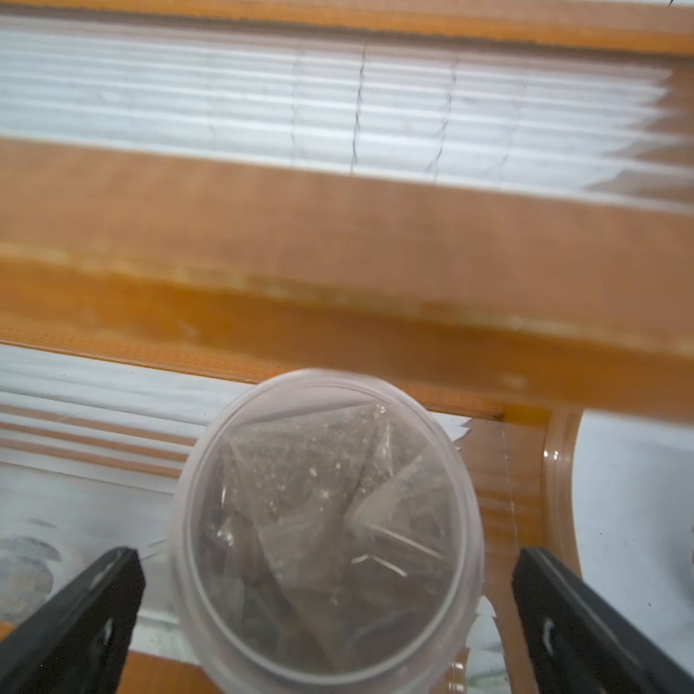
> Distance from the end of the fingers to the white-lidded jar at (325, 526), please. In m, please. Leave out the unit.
0.010
